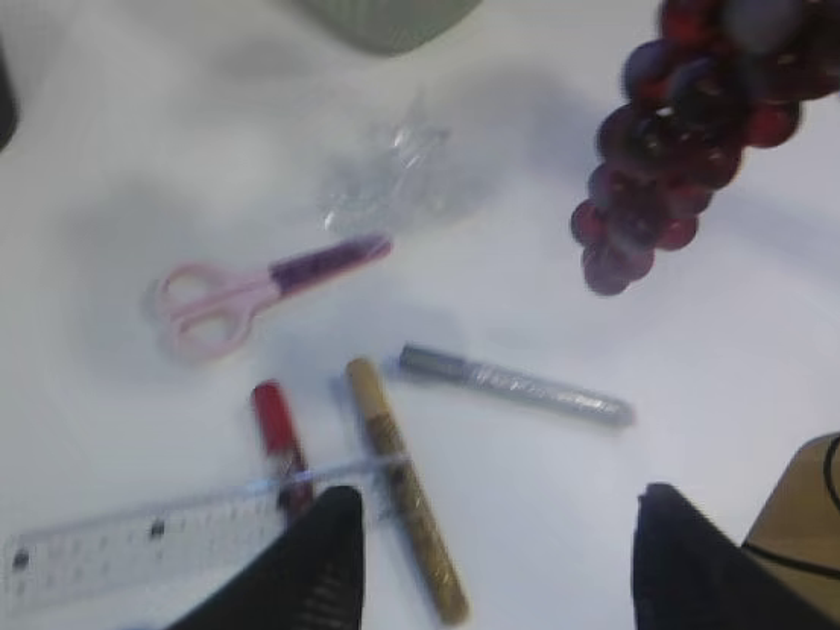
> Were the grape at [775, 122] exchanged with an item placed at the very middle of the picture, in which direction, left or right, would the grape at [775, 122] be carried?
left
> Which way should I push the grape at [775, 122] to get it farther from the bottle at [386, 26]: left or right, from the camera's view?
right
